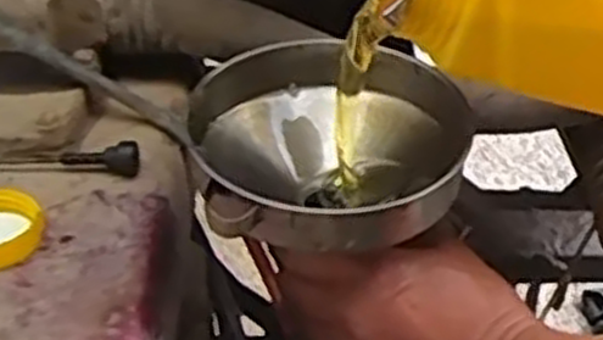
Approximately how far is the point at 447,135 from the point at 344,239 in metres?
0.082

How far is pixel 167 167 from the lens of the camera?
0.526 metres

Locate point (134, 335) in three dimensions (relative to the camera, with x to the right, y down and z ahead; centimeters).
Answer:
(-7.4, 7.4, 42.5)

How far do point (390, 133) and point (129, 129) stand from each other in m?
0.156

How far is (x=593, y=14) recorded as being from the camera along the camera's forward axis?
0.390m

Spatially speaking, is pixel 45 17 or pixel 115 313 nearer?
pixel 115 313

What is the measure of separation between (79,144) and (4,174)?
50mm

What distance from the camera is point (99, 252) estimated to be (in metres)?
0.465

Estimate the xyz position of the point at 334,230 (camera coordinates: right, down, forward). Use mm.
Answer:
(14, 27, 412)

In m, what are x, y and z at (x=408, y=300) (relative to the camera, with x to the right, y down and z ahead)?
(0.050, 0.061, 0.438)

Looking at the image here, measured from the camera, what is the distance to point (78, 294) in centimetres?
44.2

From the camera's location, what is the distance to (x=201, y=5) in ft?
1.868

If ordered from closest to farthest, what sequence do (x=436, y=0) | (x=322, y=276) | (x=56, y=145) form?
(x=436, y=0) < (x=322, y=276) < (x=56, y=145)

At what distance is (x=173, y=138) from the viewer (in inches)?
21.76

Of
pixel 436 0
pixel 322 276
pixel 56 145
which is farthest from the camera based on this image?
pixel 56 145

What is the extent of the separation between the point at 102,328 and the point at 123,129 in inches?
6.23

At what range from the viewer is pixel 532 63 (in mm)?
404

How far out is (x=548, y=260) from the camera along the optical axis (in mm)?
644

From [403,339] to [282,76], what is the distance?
162 millimetres

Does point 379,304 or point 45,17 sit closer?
point 379,304

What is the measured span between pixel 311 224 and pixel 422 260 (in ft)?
0.223

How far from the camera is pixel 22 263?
1.490ft

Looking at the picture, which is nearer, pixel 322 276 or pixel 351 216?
pixel 351 216
